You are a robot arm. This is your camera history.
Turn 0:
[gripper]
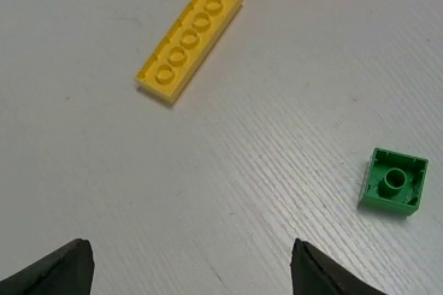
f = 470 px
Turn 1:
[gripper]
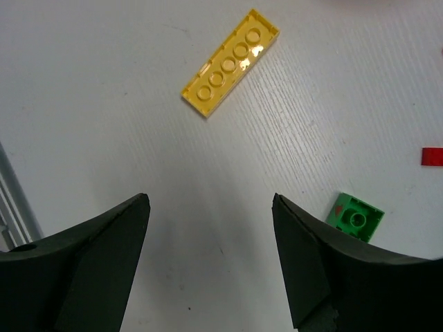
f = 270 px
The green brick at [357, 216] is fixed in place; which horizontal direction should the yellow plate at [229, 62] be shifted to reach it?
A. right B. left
A.
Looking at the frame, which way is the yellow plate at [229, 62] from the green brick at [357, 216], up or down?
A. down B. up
B.
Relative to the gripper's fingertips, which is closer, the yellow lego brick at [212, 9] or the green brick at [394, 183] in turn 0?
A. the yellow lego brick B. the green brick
B.
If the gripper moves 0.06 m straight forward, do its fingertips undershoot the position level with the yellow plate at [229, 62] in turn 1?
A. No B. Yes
B.
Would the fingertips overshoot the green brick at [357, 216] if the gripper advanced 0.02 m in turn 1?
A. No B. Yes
A.
